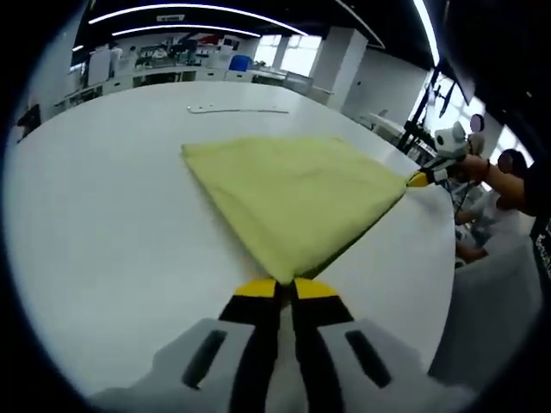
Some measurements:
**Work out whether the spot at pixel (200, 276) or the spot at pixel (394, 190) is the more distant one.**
the spot at pixel (394, 190)

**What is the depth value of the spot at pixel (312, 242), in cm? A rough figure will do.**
15 cm

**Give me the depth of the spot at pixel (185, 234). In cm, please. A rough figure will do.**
14 cm

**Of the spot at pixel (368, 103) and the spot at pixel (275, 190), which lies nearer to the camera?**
the spot at pixel (275, 190)

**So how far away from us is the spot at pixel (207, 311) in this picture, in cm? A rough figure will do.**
10 cm

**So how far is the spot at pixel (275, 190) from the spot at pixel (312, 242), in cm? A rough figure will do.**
7 cm

